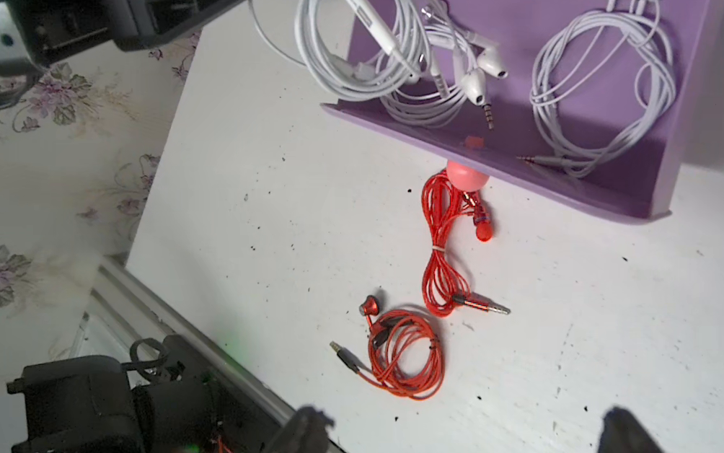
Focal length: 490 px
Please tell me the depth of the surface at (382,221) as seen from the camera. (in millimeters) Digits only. 393
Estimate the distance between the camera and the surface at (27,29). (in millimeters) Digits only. 147
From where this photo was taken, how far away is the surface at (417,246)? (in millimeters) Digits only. 366
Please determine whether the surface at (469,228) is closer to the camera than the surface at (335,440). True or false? true
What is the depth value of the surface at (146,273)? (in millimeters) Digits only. 632
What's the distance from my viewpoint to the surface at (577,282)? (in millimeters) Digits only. 281
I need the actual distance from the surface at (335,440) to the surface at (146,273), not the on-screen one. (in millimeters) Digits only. 342
